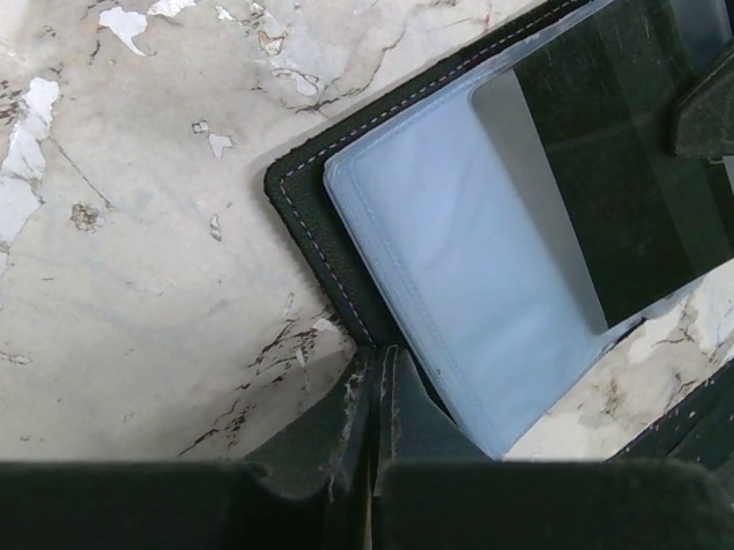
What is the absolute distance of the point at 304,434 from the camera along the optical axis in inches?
3.50

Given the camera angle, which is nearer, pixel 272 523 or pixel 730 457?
pixel 272 523

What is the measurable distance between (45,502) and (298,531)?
0.020 metres

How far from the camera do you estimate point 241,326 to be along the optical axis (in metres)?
0.138

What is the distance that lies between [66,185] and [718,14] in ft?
0.595

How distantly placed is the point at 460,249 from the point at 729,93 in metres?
0.077

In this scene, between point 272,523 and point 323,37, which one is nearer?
point 272,523

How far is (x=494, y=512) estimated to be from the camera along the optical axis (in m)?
0.031

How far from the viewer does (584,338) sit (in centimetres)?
17.0

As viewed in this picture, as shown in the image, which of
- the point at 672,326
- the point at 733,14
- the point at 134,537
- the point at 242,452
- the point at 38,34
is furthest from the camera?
the point at 672,326

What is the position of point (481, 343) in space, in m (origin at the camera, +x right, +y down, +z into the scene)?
(0.031, 0.018, 0.154)

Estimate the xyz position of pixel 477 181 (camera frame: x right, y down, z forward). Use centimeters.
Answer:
(2.8, -2.3, 14.5)

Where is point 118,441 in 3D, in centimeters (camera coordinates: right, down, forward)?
(-5.5, 3.7, 13.3)

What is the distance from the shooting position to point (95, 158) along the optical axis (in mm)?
120

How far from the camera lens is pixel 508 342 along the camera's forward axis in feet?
0.517

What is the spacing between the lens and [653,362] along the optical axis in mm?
196

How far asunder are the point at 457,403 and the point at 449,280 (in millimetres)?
34

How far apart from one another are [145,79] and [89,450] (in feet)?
0.261

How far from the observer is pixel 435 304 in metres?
0.146

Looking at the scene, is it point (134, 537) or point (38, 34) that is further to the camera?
point (38, 34)

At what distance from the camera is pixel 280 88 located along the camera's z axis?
131mm

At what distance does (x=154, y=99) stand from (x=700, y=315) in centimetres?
18.8

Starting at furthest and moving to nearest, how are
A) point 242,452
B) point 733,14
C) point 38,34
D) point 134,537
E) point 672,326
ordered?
1. point 672,326
2. point 733,14
3. point 242,452
4. point 38,34
5. point 134,537
